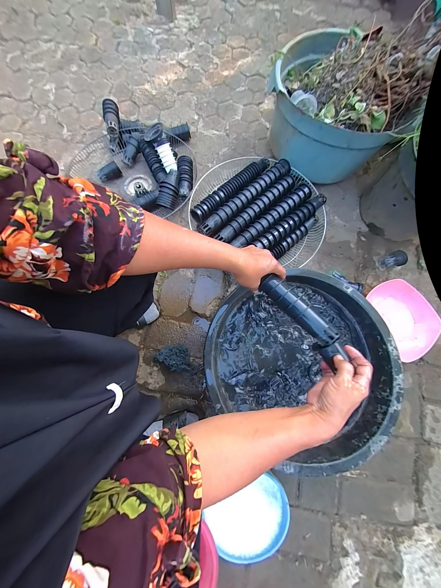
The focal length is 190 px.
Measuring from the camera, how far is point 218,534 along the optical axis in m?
0.439

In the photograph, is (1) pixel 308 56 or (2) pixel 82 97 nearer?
(1) pixel 308 56

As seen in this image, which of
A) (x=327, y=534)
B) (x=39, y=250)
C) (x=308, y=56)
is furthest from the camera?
(x=308, y=56)

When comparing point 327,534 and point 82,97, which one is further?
point 82,97

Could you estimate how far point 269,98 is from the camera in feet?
2.573

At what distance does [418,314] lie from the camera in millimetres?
602

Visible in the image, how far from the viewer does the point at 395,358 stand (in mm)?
410

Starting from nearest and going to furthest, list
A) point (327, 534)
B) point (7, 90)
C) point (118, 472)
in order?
point (118, 472) → point (327, 534) → point (7, 90)

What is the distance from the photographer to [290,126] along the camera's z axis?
0.552m

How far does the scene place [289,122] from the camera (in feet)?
1.773

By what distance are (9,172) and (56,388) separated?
195mm

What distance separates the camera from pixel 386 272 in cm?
65.5

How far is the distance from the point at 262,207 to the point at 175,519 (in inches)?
25.79

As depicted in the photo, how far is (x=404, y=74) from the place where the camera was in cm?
50.6

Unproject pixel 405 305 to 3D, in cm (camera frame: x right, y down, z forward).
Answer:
(59.6, 3.7, 61.1)

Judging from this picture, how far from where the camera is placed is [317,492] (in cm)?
52.4

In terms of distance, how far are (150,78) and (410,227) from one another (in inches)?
45.21

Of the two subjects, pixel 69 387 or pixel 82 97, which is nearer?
pixel 69 387

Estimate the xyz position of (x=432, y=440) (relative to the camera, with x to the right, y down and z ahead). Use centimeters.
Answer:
(61.4, 42.4, 54.8)

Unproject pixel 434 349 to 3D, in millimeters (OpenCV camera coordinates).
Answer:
(694, 181, 614)

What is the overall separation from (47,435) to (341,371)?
352mm

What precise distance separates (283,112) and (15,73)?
3.887ft

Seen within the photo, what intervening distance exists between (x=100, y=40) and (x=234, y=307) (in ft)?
4.387
